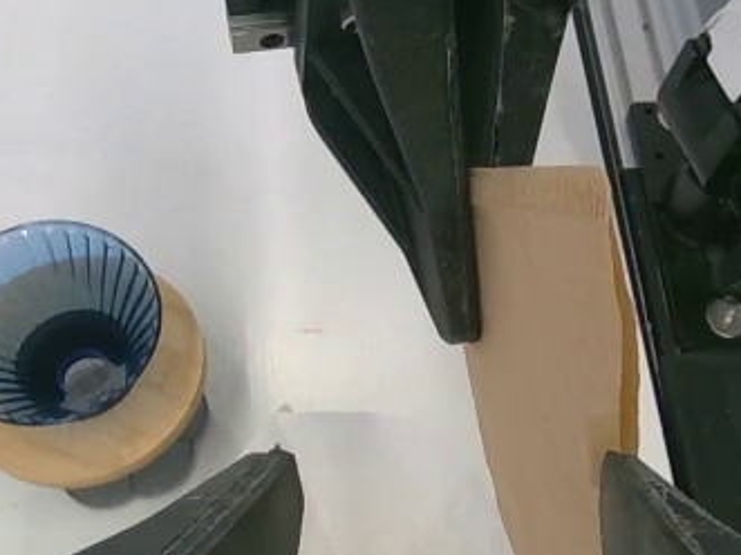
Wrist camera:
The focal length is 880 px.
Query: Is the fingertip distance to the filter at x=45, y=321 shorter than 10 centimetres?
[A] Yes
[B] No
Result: [B]
